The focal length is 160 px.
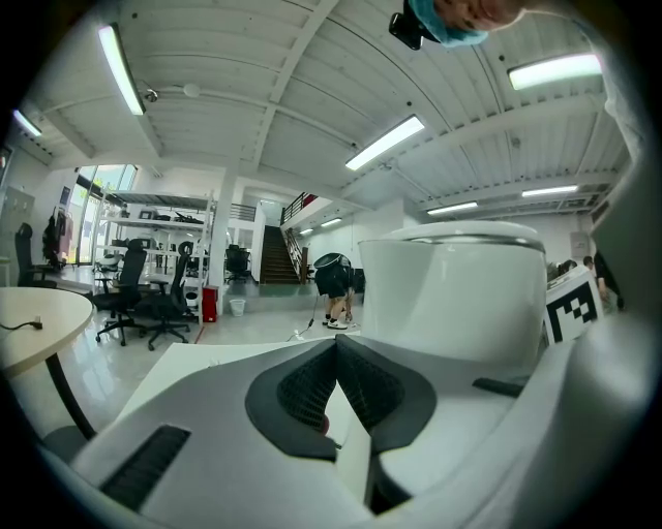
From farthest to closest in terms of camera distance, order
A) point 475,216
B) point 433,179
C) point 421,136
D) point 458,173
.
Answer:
1. point 475,216
2. point 433,179
3. point 458,173
4. point 421,136

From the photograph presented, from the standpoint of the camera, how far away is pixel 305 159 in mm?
2359

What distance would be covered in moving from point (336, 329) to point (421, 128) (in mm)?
2791

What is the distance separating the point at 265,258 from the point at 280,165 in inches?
114.41

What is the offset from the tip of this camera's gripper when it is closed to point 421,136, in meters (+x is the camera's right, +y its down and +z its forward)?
(1.181, -1.759, 1.465)

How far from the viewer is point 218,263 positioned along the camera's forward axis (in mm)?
2272

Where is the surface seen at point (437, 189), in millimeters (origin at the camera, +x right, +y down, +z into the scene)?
(2240, -1600, 2800)

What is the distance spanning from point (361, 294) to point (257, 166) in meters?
3.656

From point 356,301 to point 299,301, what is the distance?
150.0cm

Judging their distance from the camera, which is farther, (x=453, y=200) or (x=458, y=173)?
(x=453, y=200)

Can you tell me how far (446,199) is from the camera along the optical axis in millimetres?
3017

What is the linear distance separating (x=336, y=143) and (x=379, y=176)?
0.956 m

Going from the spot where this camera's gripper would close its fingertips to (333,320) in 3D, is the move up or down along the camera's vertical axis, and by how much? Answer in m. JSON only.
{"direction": "down", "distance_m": 0.856}

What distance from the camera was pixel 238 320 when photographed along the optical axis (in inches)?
85.07

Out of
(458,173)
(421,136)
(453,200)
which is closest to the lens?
(421,136)

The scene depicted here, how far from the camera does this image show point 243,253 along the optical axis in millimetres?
4364

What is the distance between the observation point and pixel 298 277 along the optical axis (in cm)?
501.1

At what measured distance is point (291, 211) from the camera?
17.850 ft

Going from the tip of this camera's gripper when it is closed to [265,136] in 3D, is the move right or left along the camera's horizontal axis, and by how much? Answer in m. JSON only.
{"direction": "left", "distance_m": 0.894}

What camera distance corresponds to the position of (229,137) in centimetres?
169.9

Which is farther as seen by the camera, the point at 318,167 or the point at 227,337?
the point at 318,167

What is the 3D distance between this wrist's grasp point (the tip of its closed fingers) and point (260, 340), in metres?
2.080

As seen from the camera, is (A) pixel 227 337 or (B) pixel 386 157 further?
(B) pixel 386 157

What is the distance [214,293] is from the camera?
190.9cm

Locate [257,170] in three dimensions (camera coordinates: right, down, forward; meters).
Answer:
(-1.389, -1.716, 2.461)

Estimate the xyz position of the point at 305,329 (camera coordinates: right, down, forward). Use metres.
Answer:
(-0.412, 1.002, 2.267)

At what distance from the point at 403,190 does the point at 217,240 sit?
3.799 meters
